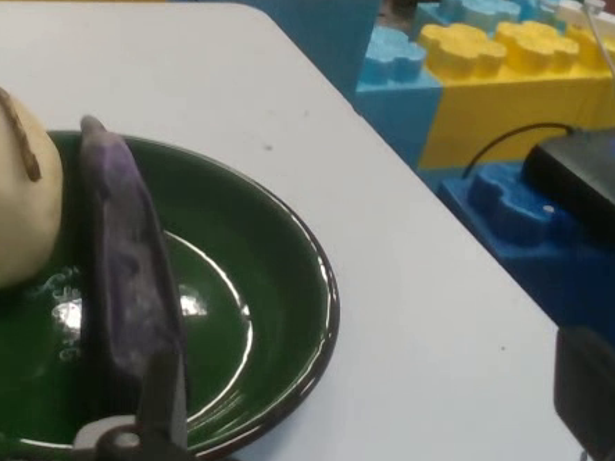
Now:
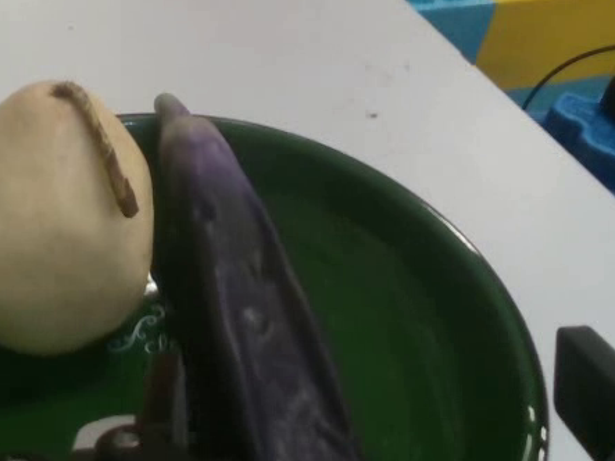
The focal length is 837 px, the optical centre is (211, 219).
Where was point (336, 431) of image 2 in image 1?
[170, 333]
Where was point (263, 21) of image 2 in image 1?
[192, 76]
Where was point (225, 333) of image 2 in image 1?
[103, 272]
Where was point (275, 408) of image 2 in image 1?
[129, 317]
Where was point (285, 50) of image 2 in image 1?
[206, 98]
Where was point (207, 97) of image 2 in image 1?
[135, 129]
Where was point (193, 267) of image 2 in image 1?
[90, 232]
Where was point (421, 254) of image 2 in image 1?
[273, 238]
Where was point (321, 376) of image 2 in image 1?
[167, 301]
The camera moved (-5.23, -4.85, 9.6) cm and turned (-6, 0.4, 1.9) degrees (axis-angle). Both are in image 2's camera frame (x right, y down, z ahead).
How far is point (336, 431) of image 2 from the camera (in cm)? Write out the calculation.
In image 1: (170, 333)
Lens distortion: small
Without the rotation = (170, 333) rotated by (6, -0.4, -1.9) degrees = (167, 246)
Disparity in y = 246 - 431 = -185 px
Pixels from centre = 246 - 219 = 27 px
Depth = (focal length × move down - pixels from centre × move ahead) / disparity = (837 × (-4.85) - 27 × 9.6) / (-185) = (-4059.45 - 259.2) / (-185) = -4318.65 / (-185) = 23.3 cm
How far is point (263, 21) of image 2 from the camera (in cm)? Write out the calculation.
In image 1: (192, 76)
Lens distortion: small
Without the rotation = (192, 76) rotated by (6, -0.4, -1.9) degrees = (179, -15)
Disparity in x = 179 - 263 = -84 px
Pixels from centre = 179 - 211 = -32 px
Depth = (focal length × move right - pixels from centre × move ahead) / disparity = (837 × (-5.23) - (-32) × 9.6) / (-84) = (-4377.51 - (-307.2)) / (-84) = -4070.31 / (-84) = 48.5 cm
